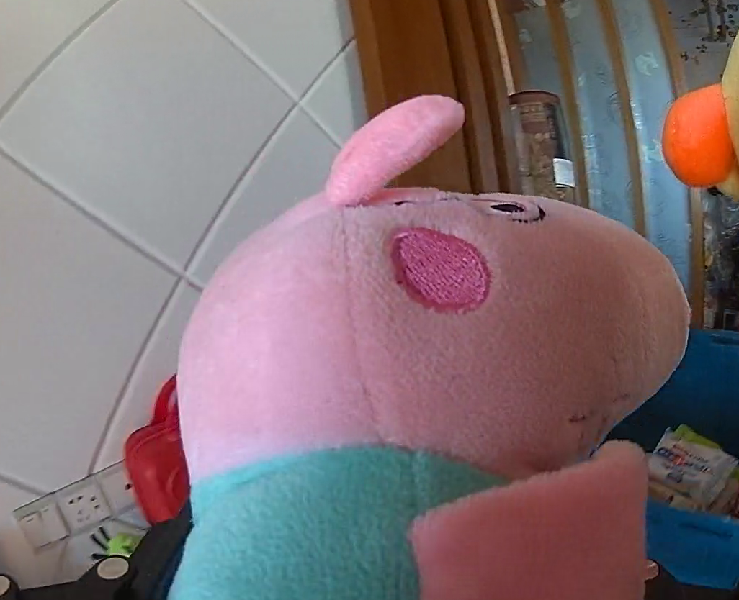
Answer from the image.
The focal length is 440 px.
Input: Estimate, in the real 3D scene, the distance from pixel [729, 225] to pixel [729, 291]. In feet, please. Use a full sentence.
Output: Measured point to point, pixel [729, 225] and pixel [729, 291] are 1.9 ft apart.
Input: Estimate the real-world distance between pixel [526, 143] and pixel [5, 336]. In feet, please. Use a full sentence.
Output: The actual distance between pixel [526, 143] and pixel [5, 336] is close to 4.6 ft.
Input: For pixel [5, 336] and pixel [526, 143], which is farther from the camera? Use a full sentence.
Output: In terms of distance to the camera, between pixel [5, 336] and pixel [526, 143] the larger belongs to pixel [526, 143].
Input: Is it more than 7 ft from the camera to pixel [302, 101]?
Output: No.
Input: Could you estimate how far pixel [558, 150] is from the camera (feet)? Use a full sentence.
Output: Seen from the camera, pixel [558, 150] lies at a depth of 4.2 ft.
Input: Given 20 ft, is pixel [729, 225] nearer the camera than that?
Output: Yes.
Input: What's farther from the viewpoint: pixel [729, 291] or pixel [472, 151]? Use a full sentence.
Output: Between pixel [729, 291] and pixel [472, 151], the one lying at greater depth is pixel [729, 291].
